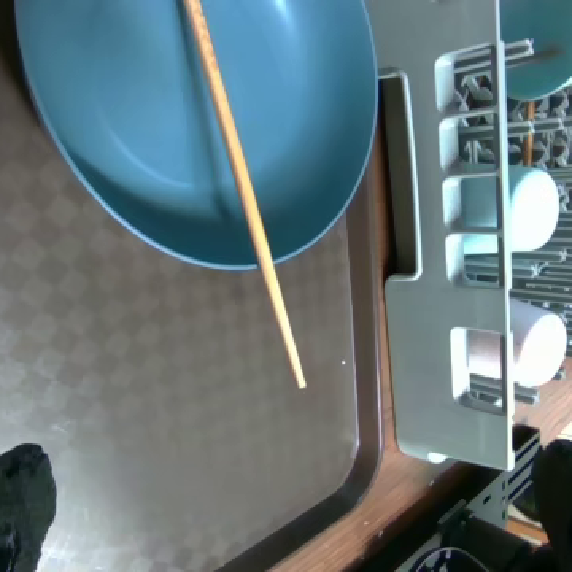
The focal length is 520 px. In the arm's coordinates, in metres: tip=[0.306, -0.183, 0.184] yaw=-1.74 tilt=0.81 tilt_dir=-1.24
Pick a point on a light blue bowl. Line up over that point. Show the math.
Light blue bowl: pixel (115, 73)
Going straight down, the gripper lands at: (6, 327)
Error right in the picture ≈ 0.052 m
Error up in the picture ≈ 0.122 m
Picture right, in the arm's axes = (cos(yaw), sin(yaw)) = (cos(-1.74), sin(-1.74)) = (-0.168, -0.986)
Picture up, in the arm's axes = (-sin(yaw), cos(yaw)) = (0.986, -0.168)
Move = error right × picture right + error up × picture up = 0.052 × (-0.168, -0.986) + 0.122 × (0.986, -0.168) = (0.112, -0.072) m
Target = tip + move = (0.306, -0.183) + (0.112, -0.072) = (0.418, -0.255) m
Length of the move = √(0.112² + (-0.072)²) = 0.133 m
Lined up already (within 0.02 m)? 0.133 ≥ 0.02, so no
